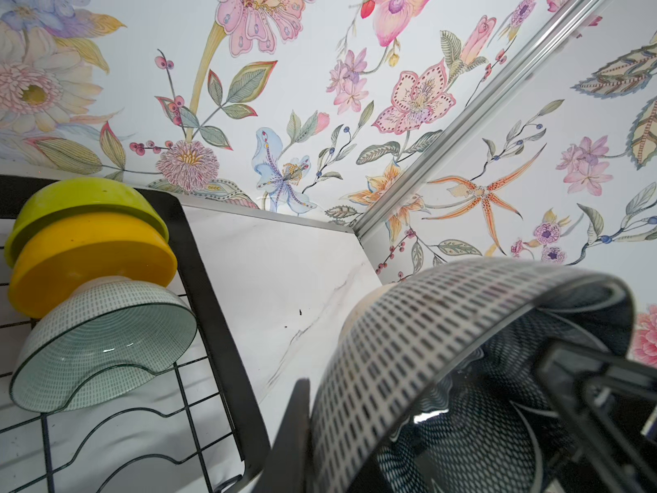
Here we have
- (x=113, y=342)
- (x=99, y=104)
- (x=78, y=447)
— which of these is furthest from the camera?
(x=99, y=104)

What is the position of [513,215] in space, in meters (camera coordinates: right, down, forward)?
(0.363, -0.057, 0.552)

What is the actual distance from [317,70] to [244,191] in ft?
0.78

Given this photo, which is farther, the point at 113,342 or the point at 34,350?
the point at 113,342

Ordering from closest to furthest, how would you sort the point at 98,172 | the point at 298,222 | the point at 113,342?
the point at 113,342, the point at 98,172, the point at 298,222

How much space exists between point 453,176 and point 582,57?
0.27 m

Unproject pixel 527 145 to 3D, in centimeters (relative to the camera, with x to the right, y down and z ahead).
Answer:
(38.6, -18.4, 54.4)

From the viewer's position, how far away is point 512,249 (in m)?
0.55

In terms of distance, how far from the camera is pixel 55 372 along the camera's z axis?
0.687 feet

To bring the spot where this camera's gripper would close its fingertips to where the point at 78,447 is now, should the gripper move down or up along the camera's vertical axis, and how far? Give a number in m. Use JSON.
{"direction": "down", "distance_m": 0.086}

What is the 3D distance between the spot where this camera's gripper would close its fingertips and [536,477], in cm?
9.3

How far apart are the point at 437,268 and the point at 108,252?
243 mm

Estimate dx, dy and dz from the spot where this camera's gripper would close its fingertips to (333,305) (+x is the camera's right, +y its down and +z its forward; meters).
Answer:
(0.012, 0.050, 0.405)

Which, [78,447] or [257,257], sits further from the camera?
[257,257]

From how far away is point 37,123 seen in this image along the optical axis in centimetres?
30.8

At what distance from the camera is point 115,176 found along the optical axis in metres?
0.39

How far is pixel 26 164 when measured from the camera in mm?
328

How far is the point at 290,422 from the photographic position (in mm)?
74

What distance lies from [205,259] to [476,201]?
547mm

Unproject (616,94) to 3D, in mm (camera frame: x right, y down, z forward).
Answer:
(475, -234, 463)

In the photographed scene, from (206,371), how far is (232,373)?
36 millimetres

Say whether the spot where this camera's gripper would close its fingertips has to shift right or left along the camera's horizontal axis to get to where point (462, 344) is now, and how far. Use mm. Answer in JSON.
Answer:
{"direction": "right", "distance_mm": 27}

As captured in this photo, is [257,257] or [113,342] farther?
[257,257]

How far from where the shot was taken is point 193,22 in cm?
30.7

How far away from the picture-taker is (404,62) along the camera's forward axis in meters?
0.46

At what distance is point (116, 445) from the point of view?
0.21m

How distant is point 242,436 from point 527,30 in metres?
0.73
